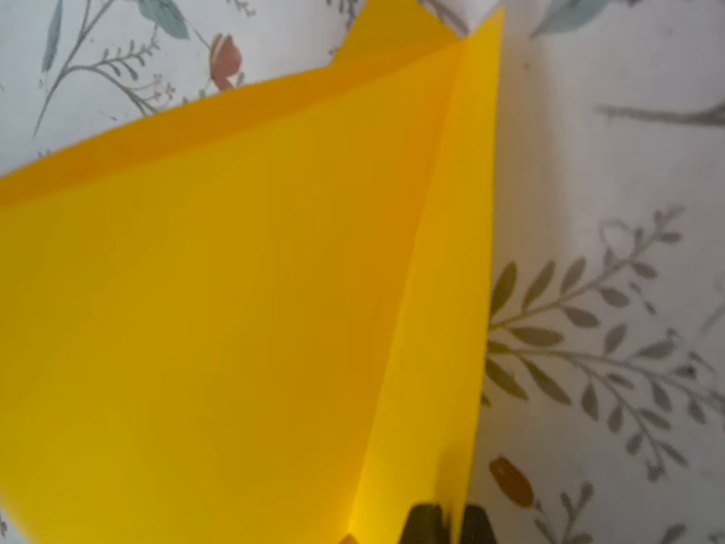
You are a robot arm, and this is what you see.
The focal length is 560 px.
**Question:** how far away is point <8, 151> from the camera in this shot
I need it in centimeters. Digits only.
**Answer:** 21.1

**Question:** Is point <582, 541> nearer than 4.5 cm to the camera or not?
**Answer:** no

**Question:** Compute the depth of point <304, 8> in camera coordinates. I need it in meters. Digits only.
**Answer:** 0.111

